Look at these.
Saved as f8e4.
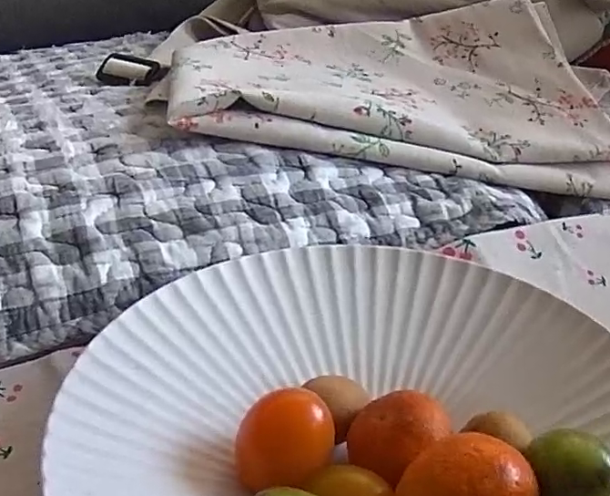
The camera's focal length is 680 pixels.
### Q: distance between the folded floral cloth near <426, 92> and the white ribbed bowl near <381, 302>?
From the folded floral cloth near <426, 92> to the white ribbed bowl near <381, 302> it is 252 mm.

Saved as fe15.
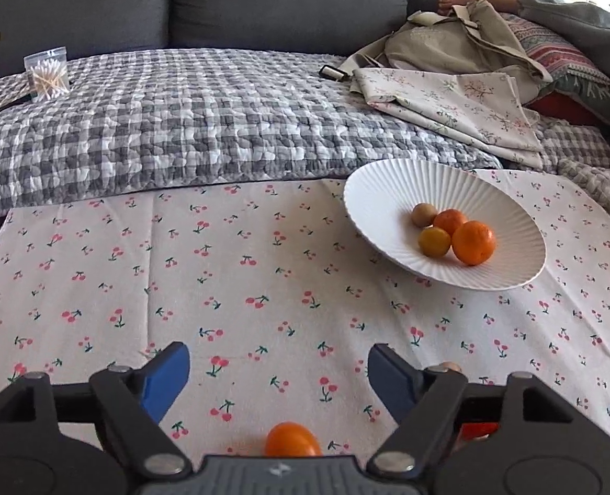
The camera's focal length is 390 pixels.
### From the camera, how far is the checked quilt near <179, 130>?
As far as I can tell, the checked quilt near <179, 130> is 418 mm from the camera.

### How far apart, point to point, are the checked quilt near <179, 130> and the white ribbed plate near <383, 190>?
The real-world distance between the checked quilt near <179, 130> and the white ribbed plate near <383, 190> is approximately 240 mm.

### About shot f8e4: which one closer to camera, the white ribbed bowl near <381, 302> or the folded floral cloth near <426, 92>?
When the white ribbed bowl near <381, 302> and the folded floral cloth near <426, 92> are compared by distance to the camera, the closer is the white ribbed bowl.

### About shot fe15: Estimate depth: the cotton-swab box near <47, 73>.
Measured from the camera, the cotton-swab box near <47, 73> is 457 mm away.

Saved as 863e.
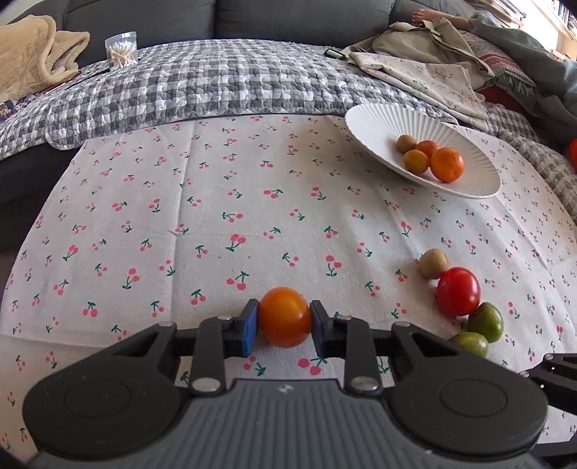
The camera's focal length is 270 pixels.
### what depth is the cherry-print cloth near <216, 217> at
Seen from the camera, the cherry-print cloth near <216, 217> lies at a depth of 225 mm.

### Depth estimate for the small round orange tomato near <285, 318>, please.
The camera is separated from the small round orange tomato near <285, 318> by 130 mm.

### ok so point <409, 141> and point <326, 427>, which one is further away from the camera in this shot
When point <409, 141> and point <326, 427> are compared by camera distance, the farther is point <409, 141>.

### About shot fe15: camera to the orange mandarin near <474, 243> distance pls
The orange mandarin near <474, 243> is at a depth of 330 mm.

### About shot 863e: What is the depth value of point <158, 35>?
The distance between the lens and point <158, 35> is 578 mm.

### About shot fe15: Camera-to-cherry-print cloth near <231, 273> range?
The camera is separated from the cherry-print cloth near <231, 273> by 326 mm.

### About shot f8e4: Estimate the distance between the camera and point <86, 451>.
Point <86, 451> appears at a camera distance of 194 mm.

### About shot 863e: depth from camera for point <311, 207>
The distance from the camera to point <311, 207> is 239 mm.

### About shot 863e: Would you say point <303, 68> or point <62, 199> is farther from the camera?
For point <303, 68> versus point <62, 199>, the deeper object is point <303, 68>.

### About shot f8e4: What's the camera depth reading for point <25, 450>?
Point <25, 450> has a depth from the camera of 236 mm.

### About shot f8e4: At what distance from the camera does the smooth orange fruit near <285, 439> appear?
The camera sees the smooth orange fruit near <285, 439> at a depth of 205 mm.

